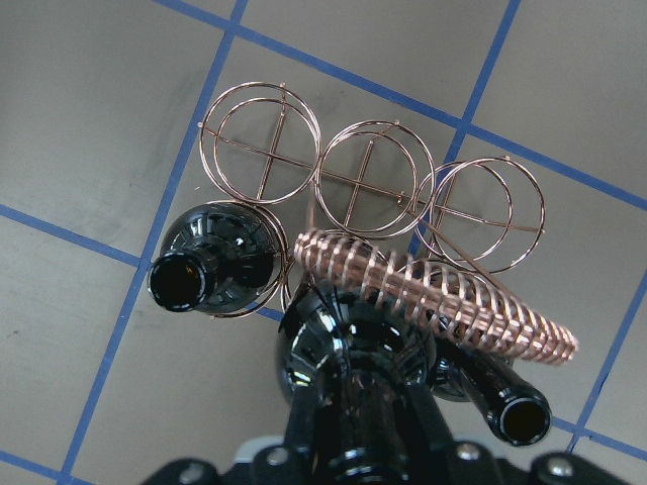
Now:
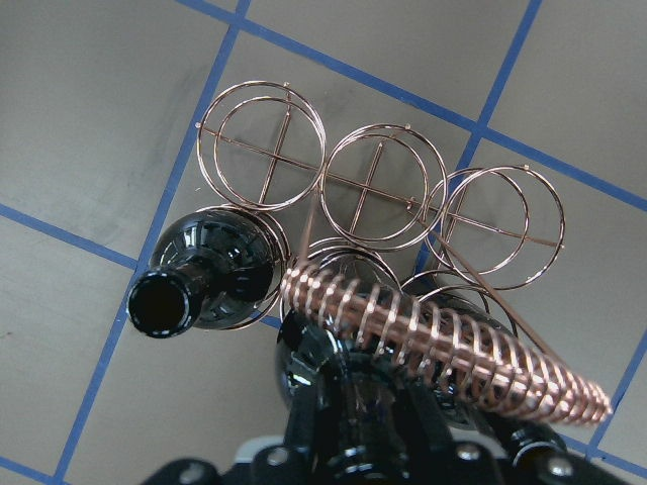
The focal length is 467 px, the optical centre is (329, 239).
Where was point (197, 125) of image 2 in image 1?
[199, 125]
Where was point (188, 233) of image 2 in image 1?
[194, 224]
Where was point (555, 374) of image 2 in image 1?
[530, 319]
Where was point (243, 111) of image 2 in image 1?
[240, 112]
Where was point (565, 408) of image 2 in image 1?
[538, 347]
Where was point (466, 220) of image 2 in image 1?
[454, 212]
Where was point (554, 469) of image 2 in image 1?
on the gripper
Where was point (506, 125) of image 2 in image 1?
[489, 122]
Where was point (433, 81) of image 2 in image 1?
[419, 81]
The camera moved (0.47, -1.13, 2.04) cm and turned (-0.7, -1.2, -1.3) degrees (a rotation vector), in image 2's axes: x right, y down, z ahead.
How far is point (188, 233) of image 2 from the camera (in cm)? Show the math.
Same point in image 1: (194, 224)
Lens distortion: small
Corrected for the turn = (194, 224) rotated by (0.7, 1.2, 1.3) degrees = (205, 215)
Parallax in y = 215 − 233 = -18 px
Pixels from centre = 215 − 239 = -24 px
Depth = (focal length × move down − pixels from centre × move ahead) ÷ parallax = (467 × (-1.13) − (-24) × 2.04) ÷ (-18) = (-527.71 − (-48.96)) ÷ (-18) = -478.75 ÷ (-18) = 26.6 cm
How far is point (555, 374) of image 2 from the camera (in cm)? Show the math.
Same point in image 1: (530, 319)
Lens distortion: small
Corrected for the turn = (530, 319) rotated by (0.7, 1.2, 1.3) degrees = (539, 319)
Parallax in y = 319 − 374 = -55 px
Pixels from centre = 319 − 239 = 80 px
Depth = (focal length × move down − pixels from centre × move ahead) ÷ parallax = (467 × (-1.13) − 80 × 2.04) ÷ (-55) = (-527.71 − 163.2) ÷ (-55) = -690.91 ÷ (-55) = 12.6 cm
